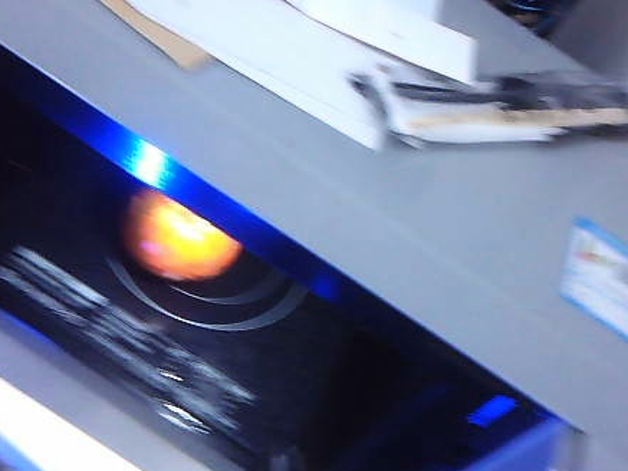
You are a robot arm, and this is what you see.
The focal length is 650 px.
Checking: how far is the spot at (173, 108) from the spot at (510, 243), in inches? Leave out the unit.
6.6

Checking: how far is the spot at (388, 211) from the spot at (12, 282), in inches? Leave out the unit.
11.0

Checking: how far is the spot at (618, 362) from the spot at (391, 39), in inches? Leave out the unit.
7.9

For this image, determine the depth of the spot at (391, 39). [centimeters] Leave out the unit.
35.5

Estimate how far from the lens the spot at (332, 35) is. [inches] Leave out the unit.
13.3

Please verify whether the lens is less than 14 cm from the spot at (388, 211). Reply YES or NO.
NO.

